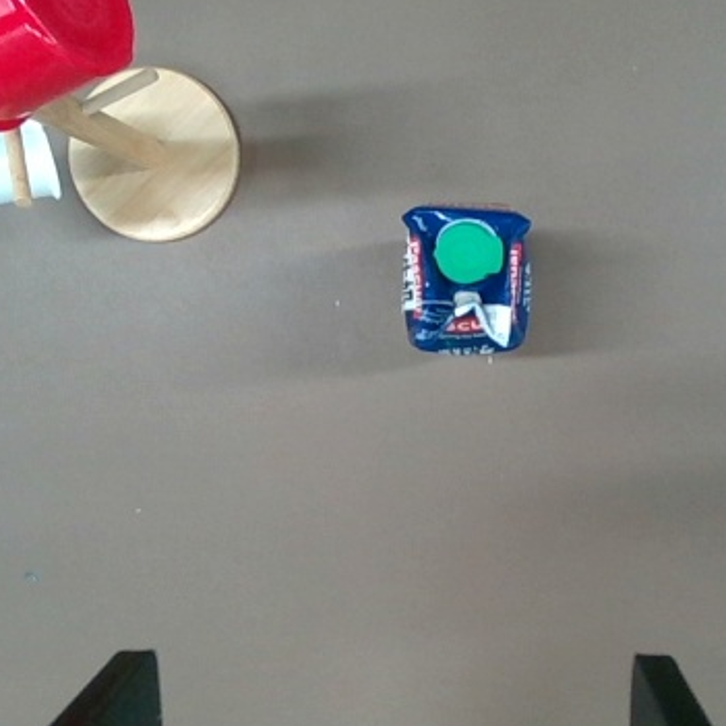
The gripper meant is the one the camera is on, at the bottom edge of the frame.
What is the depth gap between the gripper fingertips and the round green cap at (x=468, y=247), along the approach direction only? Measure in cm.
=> 26.2
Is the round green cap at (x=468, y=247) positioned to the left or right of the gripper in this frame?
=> right
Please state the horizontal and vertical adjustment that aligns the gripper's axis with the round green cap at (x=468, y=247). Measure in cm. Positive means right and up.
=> (2.2, 11.9)
